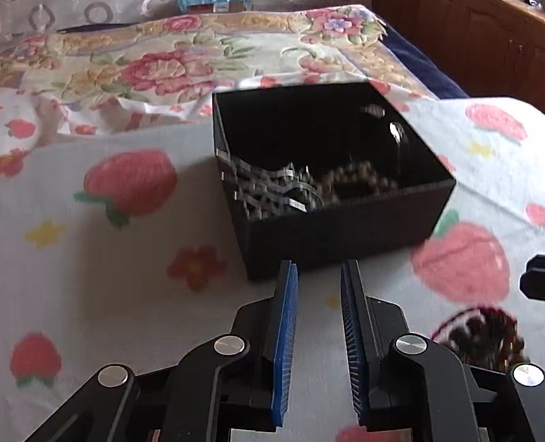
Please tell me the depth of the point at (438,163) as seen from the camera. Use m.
~0.217 meters

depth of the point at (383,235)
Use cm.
~22.3 centimeters

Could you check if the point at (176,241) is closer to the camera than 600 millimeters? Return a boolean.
true

